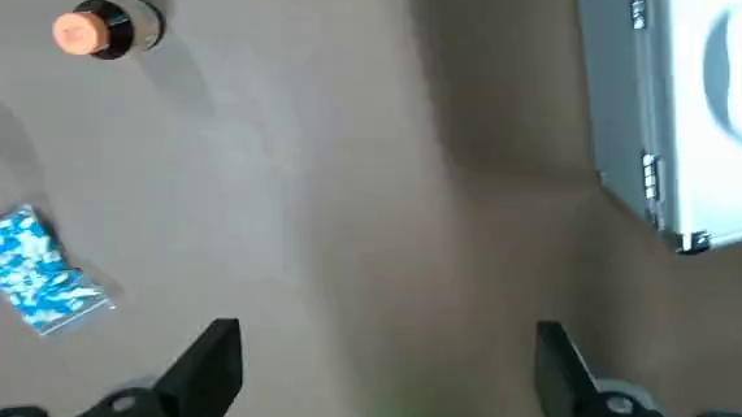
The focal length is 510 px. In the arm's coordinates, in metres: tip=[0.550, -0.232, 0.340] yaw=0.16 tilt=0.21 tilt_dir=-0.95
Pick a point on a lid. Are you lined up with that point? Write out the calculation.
Lid: pixel (79, 31)
Where the gripper would land: (380, 107)
Error right in the image ~ -0.205 m
Error up in the image ~ 0.080 m
Image right, in the arm's axes = (cos(yaw), sin(yaw)) = (cos(0.16), sin(0.16)) = (0.987, 0.159)
Image up, in the arm's axes = (-sin(yaw), cos(yaw)) = (-0.159, 0.987)
Move = error right * image right + error up * image up = -0.205 * (0.987, 0.159) + 0.080 * (-0.159, 0.987) = (-0.215, 0.046) m
Goal = tip + move = (0.550, -0.232) + (-0.215, 0.046) = (0.335, -0.186) m
Distance to move = sqrt((-0.215)**2 + 0.046**2) = 0.220 m
Lined up (within 0.02 m)? 0.220 >= 0.02, so no
